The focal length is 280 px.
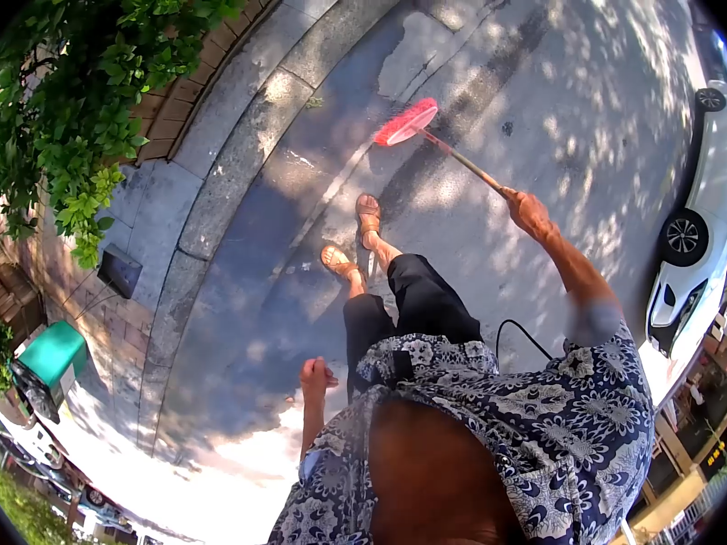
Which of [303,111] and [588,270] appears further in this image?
[303,111]

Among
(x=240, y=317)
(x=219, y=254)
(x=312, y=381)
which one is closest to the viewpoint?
(x=312, y=381)

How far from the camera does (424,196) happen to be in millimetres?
1324

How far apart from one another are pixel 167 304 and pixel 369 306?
50.17 inches

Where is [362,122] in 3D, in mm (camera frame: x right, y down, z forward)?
(-3, -678, 1134)

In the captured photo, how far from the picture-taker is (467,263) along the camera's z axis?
5.083 feet

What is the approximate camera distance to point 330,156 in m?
1.20

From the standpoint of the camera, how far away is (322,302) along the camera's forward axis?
153.1 centimetres

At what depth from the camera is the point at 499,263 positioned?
1.53 metres

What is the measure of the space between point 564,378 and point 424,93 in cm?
132.7

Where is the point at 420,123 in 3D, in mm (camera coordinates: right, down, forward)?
(235, -612, 1014)

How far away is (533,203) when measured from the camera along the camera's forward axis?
1.661 ft

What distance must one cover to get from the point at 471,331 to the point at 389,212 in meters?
0.92

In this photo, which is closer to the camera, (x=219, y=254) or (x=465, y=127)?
(x=465, y=127)

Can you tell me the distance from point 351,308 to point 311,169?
0.70 meters

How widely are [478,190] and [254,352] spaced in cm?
166.0

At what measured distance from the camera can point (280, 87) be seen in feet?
3.23

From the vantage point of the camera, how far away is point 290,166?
1.22m

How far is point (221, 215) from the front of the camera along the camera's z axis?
1.22m

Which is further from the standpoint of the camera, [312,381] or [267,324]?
[267,324]

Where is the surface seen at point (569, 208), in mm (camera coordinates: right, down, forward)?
(1355, -418, 1436)

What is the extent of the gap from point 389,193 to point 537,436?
1.25 meters

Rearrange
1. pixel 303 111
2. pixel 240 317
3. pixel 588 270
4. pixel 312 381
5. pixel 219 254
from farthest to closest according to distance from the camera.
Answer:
pixel 240 317 > pixel 219 254 > pixel 303 111 > pixel 312 381 > pixel 588 270
